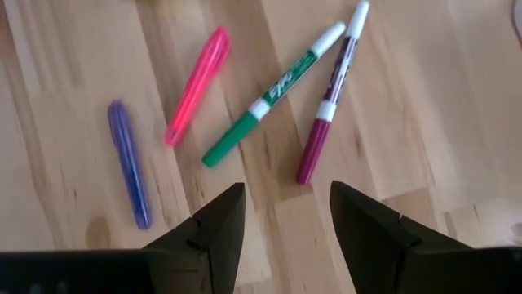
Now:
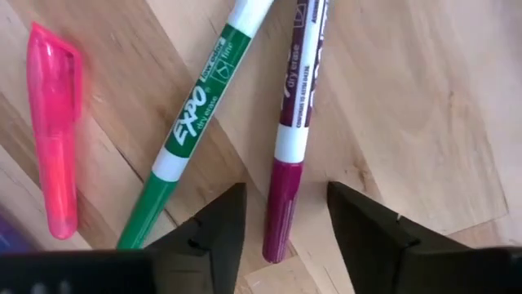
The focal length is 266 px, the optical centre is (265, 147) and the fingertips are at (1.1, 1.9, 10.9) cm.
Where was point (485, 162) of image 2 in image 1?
[421, 152]
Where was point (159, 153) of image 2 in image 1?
[256, 101]
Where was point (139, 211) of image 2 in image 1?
[226, 137]
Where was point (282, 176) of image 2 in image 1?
[319, 125]
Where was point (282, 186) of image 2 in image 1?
[318, 131]
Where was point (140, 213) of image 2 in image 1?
[226, 139]
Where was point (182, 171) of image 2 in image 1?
[264, 115]
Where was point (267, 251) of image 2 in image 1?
[299, 175]
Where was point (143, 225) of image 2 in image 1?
[224, 149]
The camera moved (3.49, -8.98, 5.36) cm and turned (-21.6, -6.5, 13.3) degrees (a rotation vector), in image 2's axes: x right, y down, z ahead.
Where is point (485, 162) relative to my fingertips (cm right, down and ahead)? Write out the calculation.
Same point in image 1: (421, 152)
Lens distortion: small
Corrected for the turn = (421, 152) rotated by (21.6, 6.5, -13.3) degrees = (467, -5)
Shift in y = -5 - 162 = -167 px
Pixels from centre = -5 - 147 = -152 px
Depth = (focal length · move down - pixels from centre · move ahead) / shift = (266 · (-8.98) - (-152) · 5.36) / (-167) = (-2388.68 - (-814.72)) / (-167) = -1573.96 / (-167) = 9.4 cm
Right of the camera = (x - centre x) · depth / focal length = (485 - 265) · 9.4 / 266 = 7.8 cm
Down from the camera = (y - centre y) · depth / focal length = (162 - 147) · 9.4 / 266 = 0.5 cm
From the fingertips = (right, down, depth) - fingertips = (7.8, 0.5, 9.4) - (1.1, 1.9, 10.9) = (6.7, -1.4, -1.5) cm
Between the fingers? no
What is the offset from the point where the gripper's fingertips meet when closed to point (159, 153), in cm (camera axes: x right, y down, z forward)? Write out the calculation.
Same point in image 1: (256, 101)
Lens distortion: small
Corrected for the turn = (256, 101) rotated by (21.6, 6.5, -13.3) degrees = (262, -14)
Shift in y = -14 - 153 = -167 px
Pixels from centre = -14 - 147 = -161 px
Depth = (focal length · move down - pixels from centre · move ahead) / shift = (266 · (-8.98) - (-161) · 5.36) / (-167) = (-2388.68 - (-862.96)) / (-167) = -1525.72 / (-167) = 9.1 cm
Right of the camera = (x - centre x) · depth / focal length = (159 - 265) · 9.1 / 266 = -3.6 cm
Down from the camera = (y - centre y) · depth / focal length = (153 - 147) · 9.1 / 266 = 0.2 cm
From the fingertips = (right, down, depth) - fingertips = (-3.6, 0.2, 9.1) - (1.1, 1.9, 10.9) = (-4.7, -1.7, -1.8) cm
Between the fingers? no
